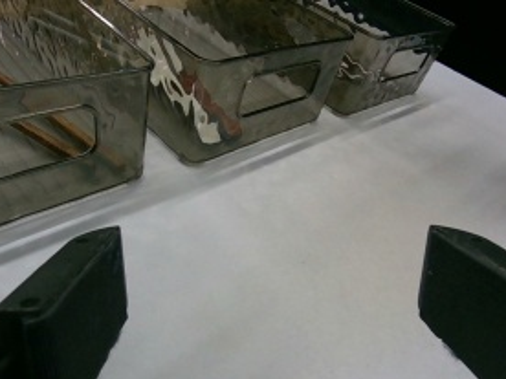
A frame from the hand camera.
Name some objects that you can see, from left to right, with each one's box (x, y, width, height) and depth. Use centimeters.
1. transparent gray plastic bin: [88, 0, 264, 163], 23.6 cm
2. transparent gray plastic bin: [302, 0, 153, 115], 34.3 cm

